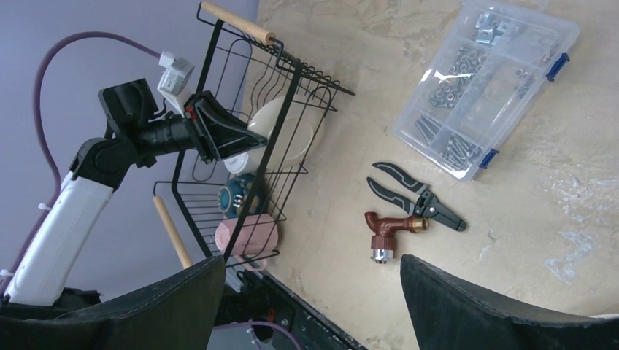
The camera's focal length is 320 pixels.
How far apart, point to point, are the spot at (380, 312) and the spot at (28, 208)? Report lengths in cm. Digits only. 71.9
How far apart, point to point, are the spot at (386, 171) and the spot at (301, 211)? Report lengths in cm. Digits only. 22.6
How far apart, point to point, are the spot at (341, 231) and the spot at (498, 205)? Report lengths in cm. Digits only. 27.1
the camera and the spot at (386, 171) more than 30 cm apart? Yes.
In this picture, how far from the camera is the spot at (498, 205)? Report lengths in cm. Digits only. 40.4
